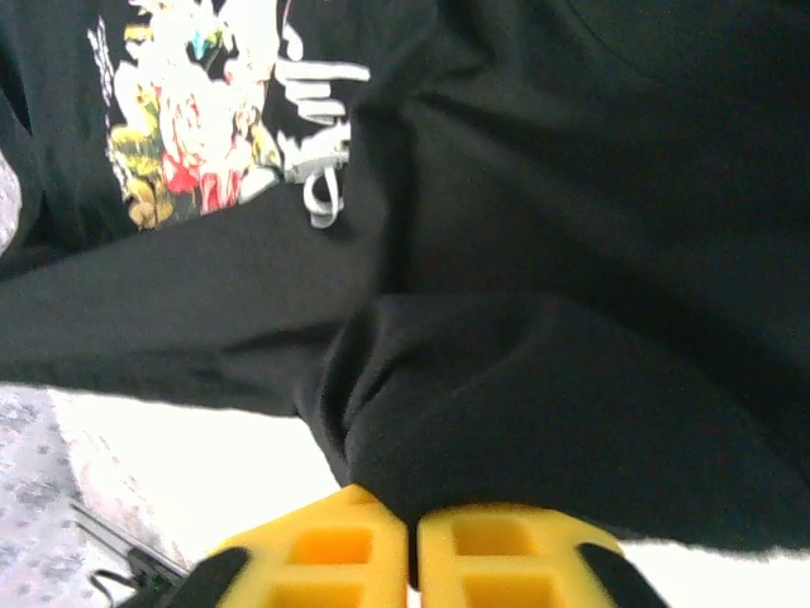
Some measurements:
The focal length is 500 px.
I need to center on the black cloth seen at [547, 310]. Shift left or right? Right
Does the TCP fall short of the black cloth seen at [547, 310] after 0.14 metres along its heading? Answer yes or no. No
